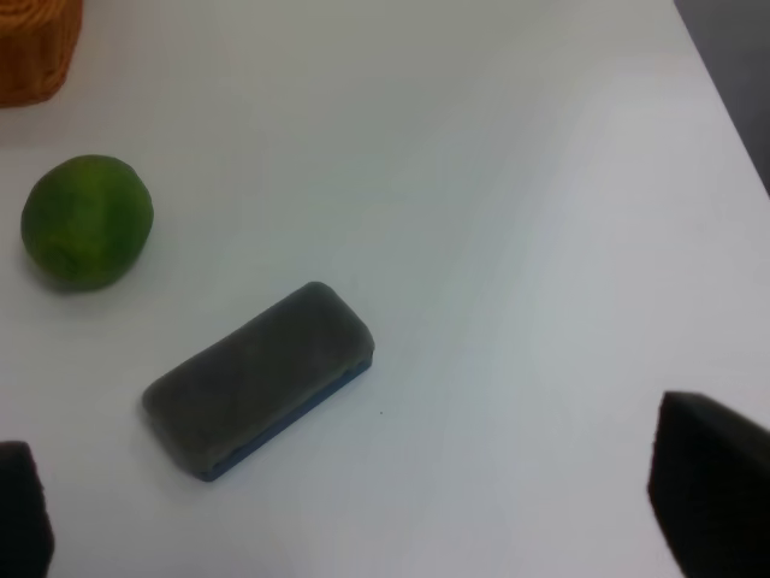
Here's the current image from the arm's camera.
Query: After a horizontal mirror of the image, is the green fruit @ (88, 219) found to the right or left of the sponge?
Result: Right
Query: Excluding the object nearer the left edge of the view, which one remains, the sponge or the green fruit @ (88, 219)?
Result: The sponge
